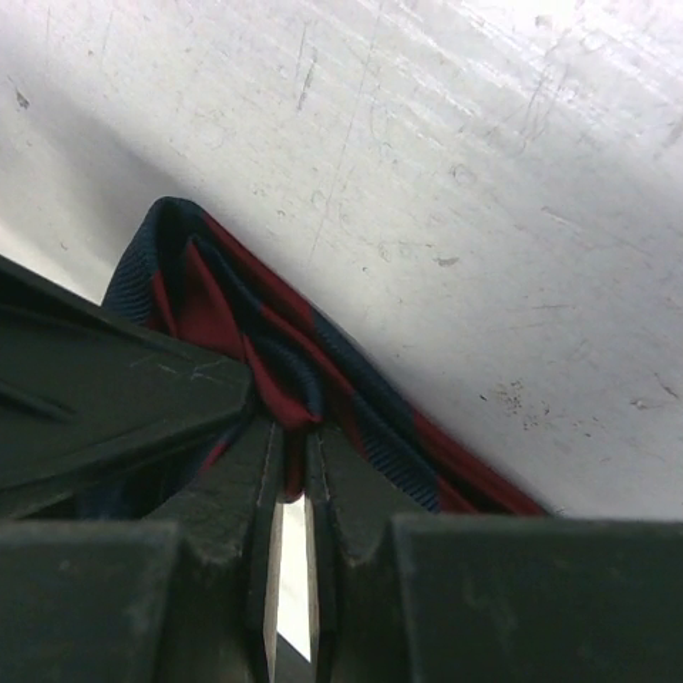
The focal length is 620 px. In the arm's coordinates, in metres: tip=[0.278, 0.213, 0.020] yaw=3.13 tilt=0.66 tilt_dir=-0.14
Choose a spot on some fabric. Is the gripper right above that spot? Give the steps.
Fabric: pixel (197, 290)
Where the gripper would land: (312, 398)
Offset right in the picture ≈ -0.025 m
Offset up in the picture ≈ 0.028 m
Picture right, in the arm's axes = (cos(yaw), sin(yaw)) = (cos(3.13), sin(3.13)) = (-1.000, 0.012)
Picture up, in the arm's axes = (-sin(yaw), cos(yaw)) = (-0.012, -1.000)
Move = offset right × picture right + offset up × picture up = -0.025 × (-1.000, 0.012) + 0.028 × (-0.012, -1.000) = (0.025, -0.028) m
New position = tip + move = (0.278, 0.213) + (0.025, -0.028) = (0.303, 0.185) m
Distance to move = √(0.025² + (-0.028)²) = 0.038 m
Lined up (within 0.02 m)? 0.038 ≥ 0.02, so no
